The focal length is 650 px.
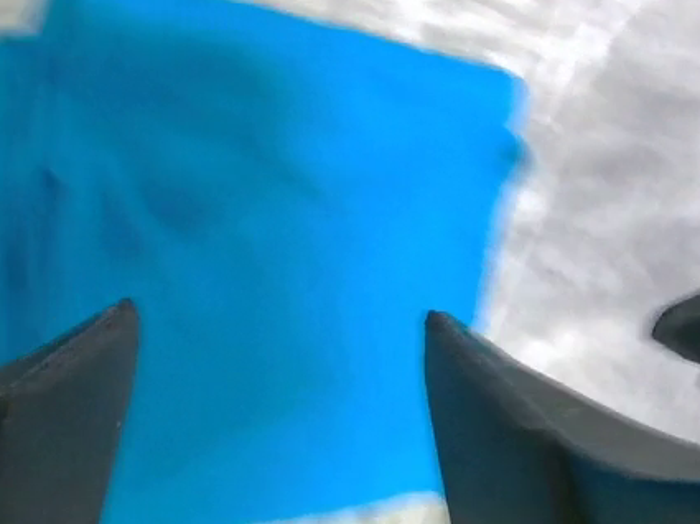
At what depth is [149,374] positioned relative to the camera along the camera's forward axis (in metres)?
0.225

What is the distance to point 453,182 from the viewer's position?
1.018 ft

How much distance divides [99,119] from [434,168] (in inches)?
6.29

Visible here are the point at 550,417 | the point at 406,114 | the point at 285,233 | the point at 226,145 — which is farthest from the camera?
the point at 406,114

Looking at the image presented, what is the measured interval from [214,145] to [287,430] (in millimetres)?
127

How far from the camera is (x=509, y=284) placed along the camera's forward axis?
0.377 meters

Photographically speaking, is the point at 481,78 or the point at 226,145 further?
the point at 481,78

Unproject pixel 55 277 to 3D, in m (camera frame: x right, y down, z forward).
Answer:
(-0.091, 0.005, 0.192)

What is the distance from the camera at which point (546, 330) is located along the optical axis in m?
0.413

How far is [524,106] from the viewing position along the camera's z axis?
1.137 feet

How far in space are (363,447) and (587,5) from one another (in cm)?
26.6

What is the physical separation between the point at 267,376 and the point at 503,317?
17.1 cm

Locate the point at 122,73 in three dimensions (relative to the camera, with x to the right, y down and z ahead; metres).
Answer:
(-0.071, -0.059, 0.194)

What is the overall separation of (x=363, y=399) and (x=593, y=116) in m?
0.223

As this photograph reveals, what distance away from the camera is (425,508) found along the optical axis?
378 millimetres

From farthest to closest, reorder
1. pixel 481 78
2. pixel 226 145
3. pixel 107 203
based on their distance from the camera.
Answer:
pixel 481 78
pixel 226 145
pixel 107 203

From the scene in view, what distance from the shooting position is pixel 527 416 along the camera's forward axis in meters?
0.088

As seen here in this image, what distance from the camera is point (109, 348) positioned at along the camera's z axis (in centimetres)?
12.0

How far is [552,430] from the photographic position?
0.082 meters

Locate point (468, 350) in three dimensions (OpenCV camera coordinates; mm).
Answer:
(21, 15, 115)

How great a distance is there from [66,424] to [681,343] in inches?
8.10

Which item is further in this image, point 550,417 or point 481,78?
point 481,78

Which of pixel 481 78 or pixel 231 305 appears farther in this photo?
pixel 481 78
